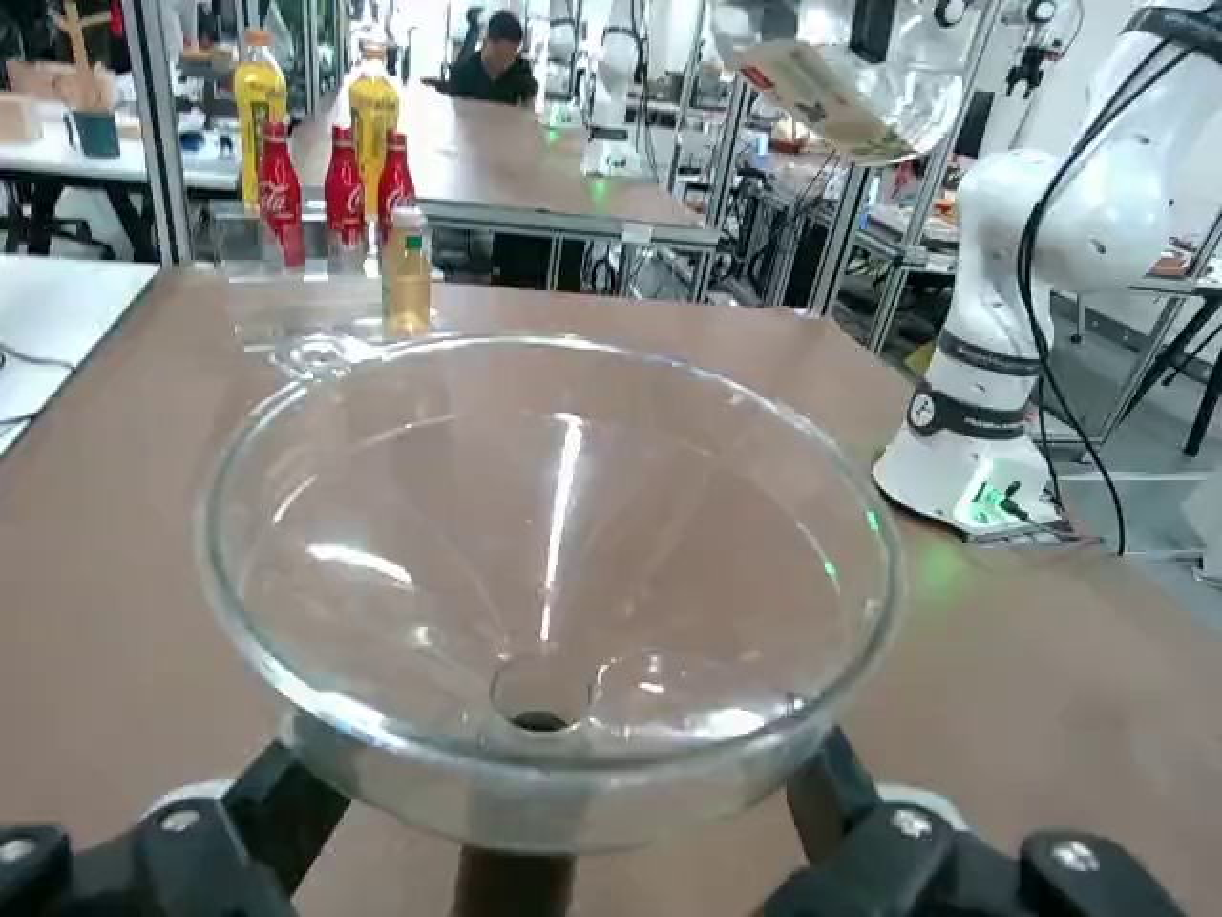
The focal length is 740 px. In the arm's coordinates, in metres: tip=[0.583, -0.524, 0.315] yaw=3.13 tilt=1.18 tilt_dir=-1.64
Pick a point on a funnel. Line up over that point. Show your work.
Funnel: at (562, 591)
Going straight down, the gripper lands at: (568, 755)
Gap right in the picture ≈ -0.005 m
Gap up in the picture ≈ 0.032 m
Picture right, in the arm's axes = (cos(yaw), sin(yaw)) = (cos(3.13), sin(3.13)) = (-1.000, 0.012)
Picture up, in the arm's axes = (-sin(yaw), cos(yaw)) = (-0.012, -1.000)
Move = gap right · picture right + gap up · picture up = -0.005 · (-1.000, 0.012) + 0.032 · (-0.012, -1.000) = (0.005, -0.032) m
Goal = tip + move = (0.583, -0.524) + (0.005, -0.032) = (0.588, -0.556) m
Length of the move = √(0.005² + (-0.032)²) = 0.032 m
Already lined up (within 0.02 m)? 0.032 ≥ 0.02, so no
